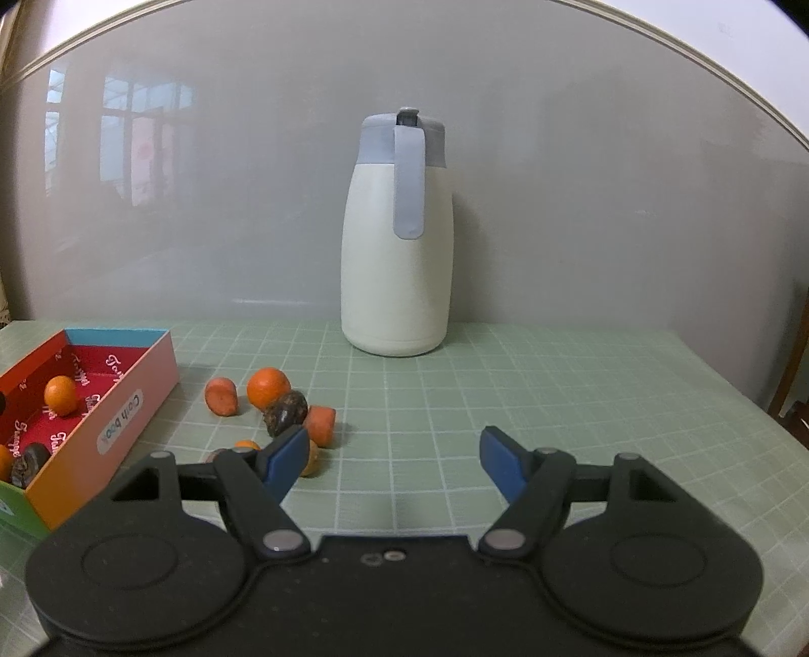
(1) If I want a cropped picture showing the small orange at (268, 384) without the white jug, should I cut from the left or right side?
Options: right | left
Solution: right
(2) Suppose the white jug and the small orange at (268, 384) swapped spots. In the image, which side of the white jug would the small orange at (268, 384) then be on: right or left?
Options: right | left
Solution: right
(3) Pushing a blind up over this picture from the bottom, which disappears first: the grey lid or the dark brown fruit at (290, 409)?
Options: the grey lid | the dark brown fruit
Solution: the dark brown fruit
